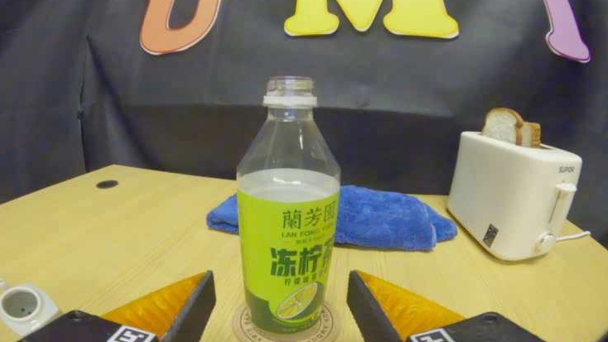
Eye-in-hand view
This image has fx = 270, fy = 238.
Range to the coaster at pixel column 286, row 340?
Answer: approx. 175 millimetres
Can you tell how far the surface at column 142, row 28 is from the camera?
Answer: approx. 627 millimetres
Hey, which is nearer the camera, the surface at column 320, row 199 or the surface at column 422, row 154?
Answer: the surface at column 320, row 199
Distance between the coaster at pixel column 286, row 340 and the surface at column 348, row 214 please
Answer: approx. 242 millimetres
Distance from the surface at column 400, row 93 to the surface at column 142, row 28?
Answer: approx. 810 millimetres
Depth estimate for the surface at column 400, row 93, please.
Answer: approx. 459 millimetres
